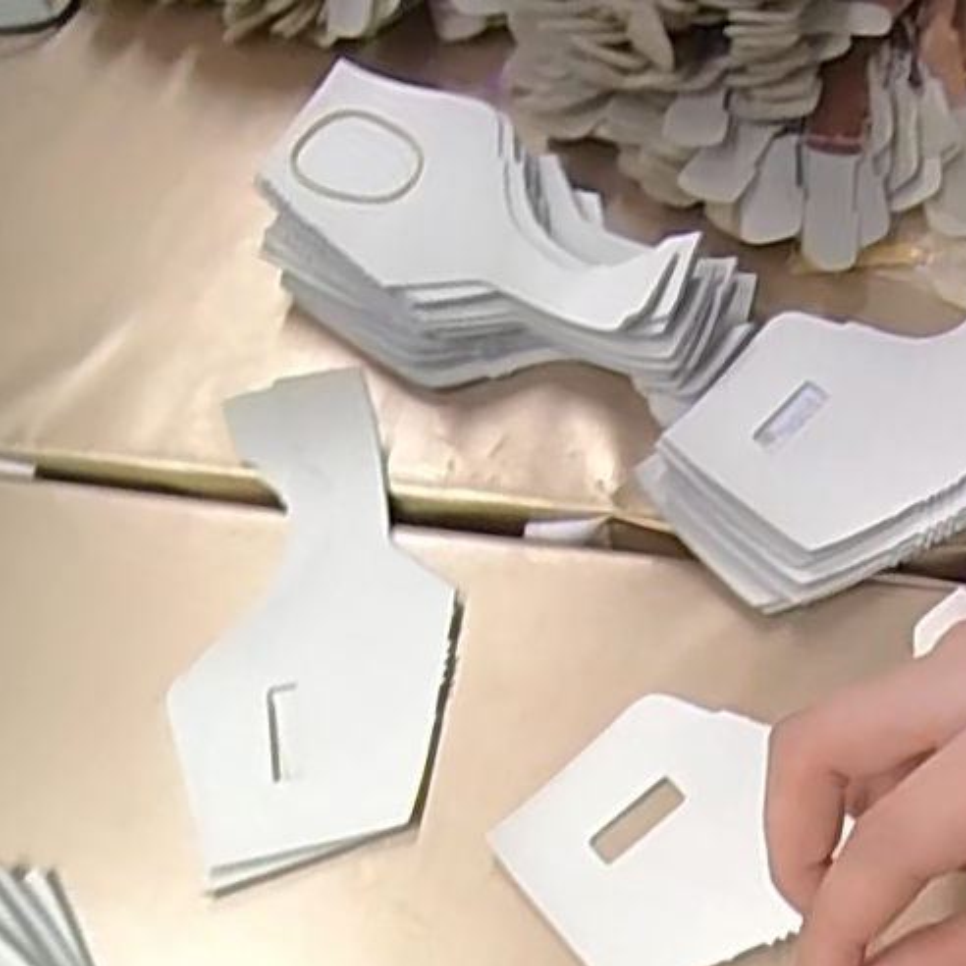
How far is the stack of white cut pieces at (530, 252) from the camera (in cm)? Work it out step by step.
Edges: (285, 130), (704, 391)
Physical size ≈ 20.0 cm
Size in pixels = √((704 − 285)² + (391 − 130)²) = 494 px
Focal length ≈ 1190 px
Depth = focal length × physical size / size in pixels = 1190 × 20.0 / 494 = 48.2 cm
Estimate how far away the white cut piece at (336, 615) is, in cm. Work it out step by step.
Edges: (353, 367), (250, 883)
Physical size ≈ 19.0 cm
Size in pixels = √((353 − 250)² + (883 − 367)²) = 526 px
Depth = focal length × physical size / size in pixels = 1190 × 19.0 / 526 = 43.0 cm
